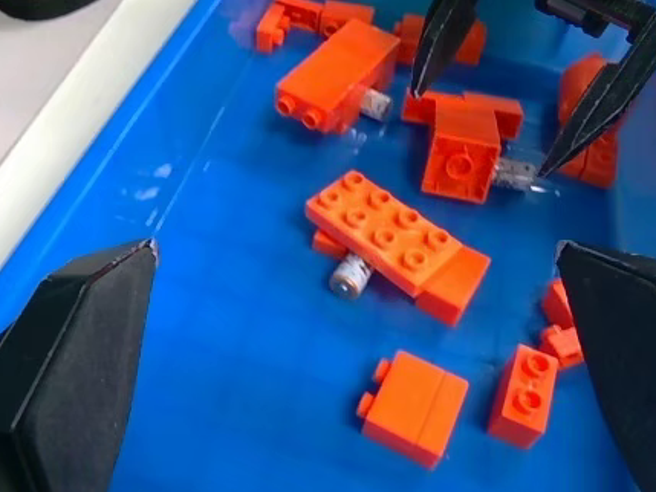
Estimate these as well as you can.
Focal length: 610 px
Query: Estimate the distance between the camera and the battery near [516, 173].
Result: 28.3 cm
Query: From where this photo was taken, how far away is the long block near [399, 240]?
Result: 24.1 cm
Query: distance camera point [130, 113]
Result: 22.1 cm
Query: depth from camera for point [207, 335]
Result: 23.3 cm
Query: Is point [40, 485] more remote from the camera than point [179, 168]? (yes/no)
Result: No
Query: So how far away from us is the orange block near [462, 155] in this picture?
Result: 26.7 cm
